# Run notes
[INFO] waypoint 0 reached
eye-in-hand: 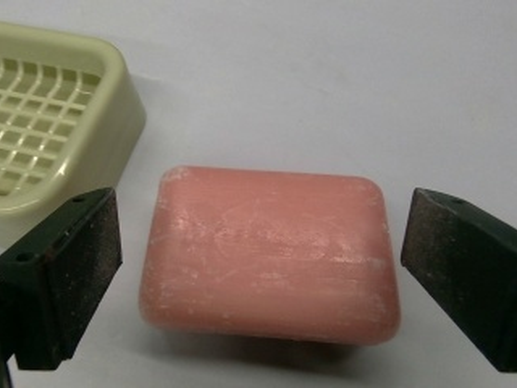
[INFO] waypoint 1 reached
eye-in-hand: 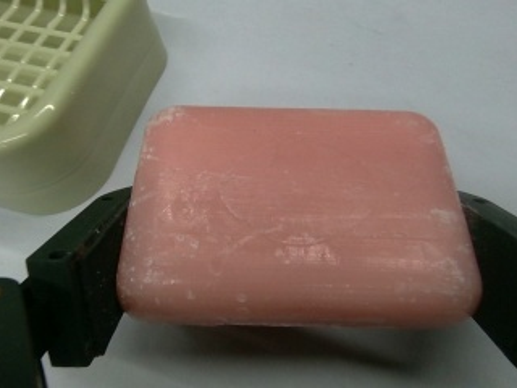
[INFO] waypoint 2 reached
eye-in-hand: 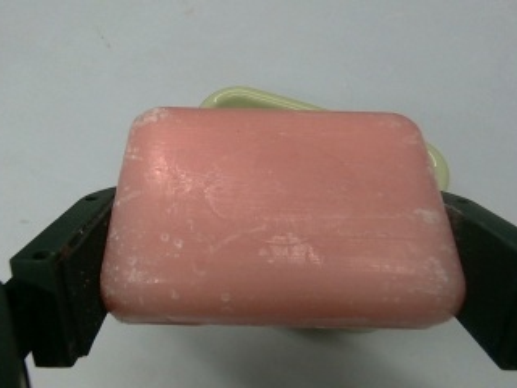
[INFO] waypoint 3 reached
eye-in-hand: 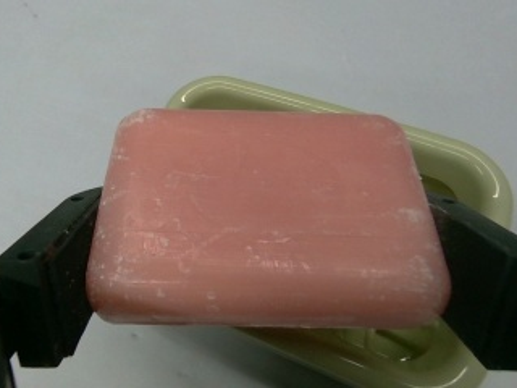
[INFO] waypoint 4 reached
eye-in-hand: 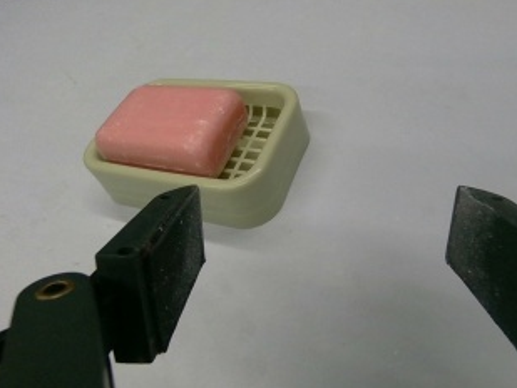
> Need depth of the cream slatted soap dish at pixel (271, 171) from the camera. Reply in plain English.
I'd estimate 19 cm.
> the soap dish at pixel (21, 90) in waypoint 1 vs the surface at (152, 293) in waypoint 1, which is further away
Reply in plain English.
The soap dish at pixel (21, 90) in waypoint 1 lies farther out.
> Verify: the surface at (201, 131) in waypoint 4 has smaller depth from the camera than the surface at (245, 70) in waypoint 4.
Yes.
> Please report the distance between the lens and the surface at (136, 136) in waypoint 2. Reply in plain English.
It's 8 cm away.
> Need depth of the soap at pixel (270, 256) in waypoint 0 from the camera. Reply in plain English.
About 10 cm from the camera.
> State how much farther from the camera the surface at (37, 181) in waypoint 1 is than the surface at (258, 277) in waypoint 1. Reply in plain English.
4 cm, approximately.
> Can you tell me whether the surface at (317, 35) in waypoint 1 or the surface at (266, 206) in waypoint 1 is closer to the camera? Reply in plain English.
The surface at (266, 206) in waypoint 1 is nearer the lens.
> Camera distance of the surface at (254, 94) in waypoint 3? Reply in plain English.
Estimated at 14 cm.
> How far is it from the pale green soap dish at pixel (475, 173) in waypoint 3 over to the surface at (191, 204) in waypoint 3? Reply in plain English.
Roughly 10 cm.
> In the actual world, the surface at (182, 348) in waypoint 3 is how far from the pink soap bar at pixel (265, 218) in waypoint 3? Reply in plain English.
It comes to 8 cm.
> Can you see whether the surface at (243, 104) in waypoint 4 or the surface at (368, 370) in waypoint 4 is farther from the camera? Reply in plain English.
The surface at (243, 104) in waypoint 4 is farther.
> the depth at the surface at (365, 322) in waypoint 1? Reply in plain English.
Looks like 6 cm.
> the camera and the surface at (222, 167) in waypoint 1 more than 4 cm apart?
Yes.
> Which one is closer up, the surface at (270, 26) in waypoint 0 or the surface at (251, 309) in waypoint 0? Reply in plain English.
Looks like the surface at (251, 309) in waypoint 0.
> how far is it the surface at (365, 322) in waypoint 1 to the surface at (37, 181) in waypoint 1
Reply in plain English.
Looks like 9 cm.
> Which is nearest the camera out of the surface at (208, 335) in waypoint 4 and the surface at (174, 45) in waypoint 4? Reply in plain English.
It's the surface at (208, 335) in waypoint 4.
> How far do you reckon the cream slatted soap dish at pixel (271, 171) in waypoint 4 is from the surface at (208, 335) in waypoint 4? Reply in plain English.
About 8 cm, straight-line.
